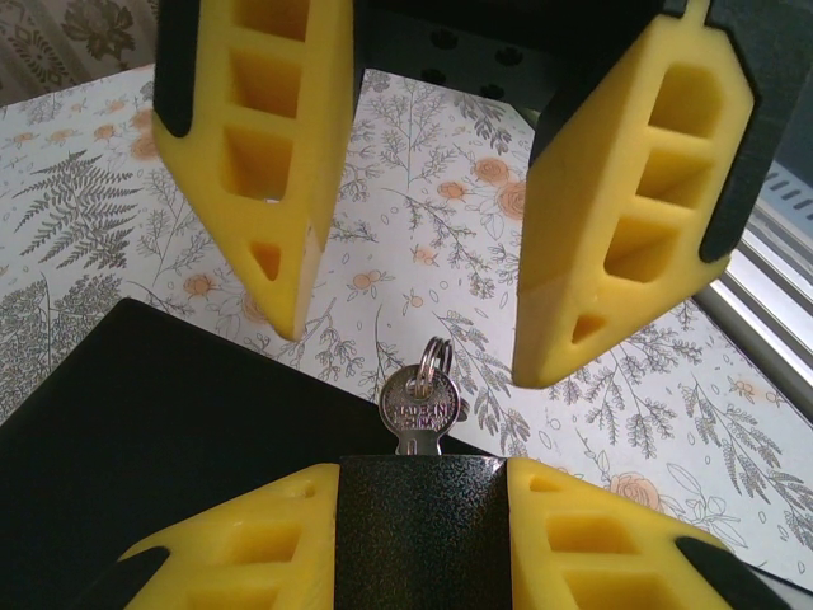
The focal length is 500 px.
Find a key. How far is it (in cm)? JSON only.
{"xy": [419, 422], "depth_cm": 9.6}
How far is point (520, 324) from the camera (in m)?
0.099
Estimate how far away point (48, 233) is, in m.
0.391
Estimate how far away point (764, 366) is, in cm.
29.7
